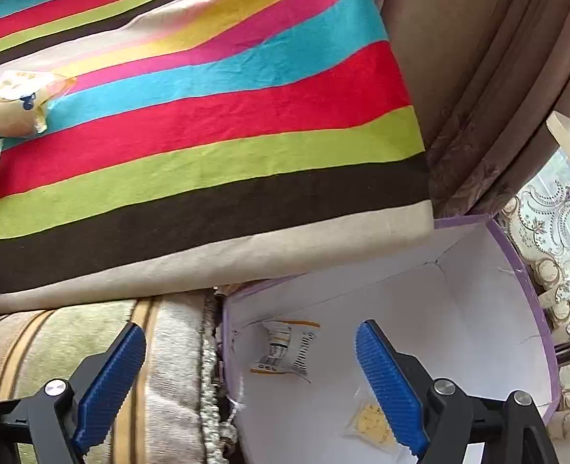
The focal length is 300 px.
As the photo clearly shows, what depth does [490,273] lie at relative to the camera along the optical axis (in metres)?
0.291

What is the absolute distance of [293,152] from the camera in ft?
0.761

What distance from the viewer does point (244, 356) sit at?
0.274 m

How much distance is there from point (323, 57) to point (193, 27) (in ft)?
0.563

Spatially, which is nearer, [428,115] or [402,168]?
[402,168]

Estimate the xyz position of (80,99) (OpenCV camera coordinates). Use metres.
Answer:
(-0.206, -0.142, 0.237)

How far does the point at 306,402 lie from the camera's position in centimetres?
25.9

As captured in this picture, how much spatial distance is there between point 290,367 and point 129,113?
28.0 centimetres

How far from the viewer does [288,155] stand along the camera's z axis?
22.9cm

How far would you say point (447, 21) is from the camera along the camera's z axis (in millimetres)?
478

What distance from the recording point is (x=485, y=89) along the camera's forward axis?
0.591 m

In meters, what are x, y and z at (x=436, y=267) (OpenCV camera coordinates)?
(0.205, 0.045, 0.366)

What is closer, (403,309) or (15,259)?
(15,259)

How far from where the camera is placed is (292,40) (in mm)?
268

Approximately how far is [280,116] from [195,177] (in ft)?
0.321

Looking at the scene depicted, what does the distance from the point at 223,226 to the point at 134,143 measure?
10.9cm

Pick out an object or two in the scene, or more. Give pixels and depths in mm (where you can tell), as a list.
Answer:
- yellow cracker packet [371, 423]: 251 mm
- purple-rimmed box [544, 337]
- barcode packet [290, 352]: 264 mm
- striped cushion [134, 410]: 105 mm

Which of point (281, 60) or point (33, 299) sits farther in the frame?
point (281, 60)
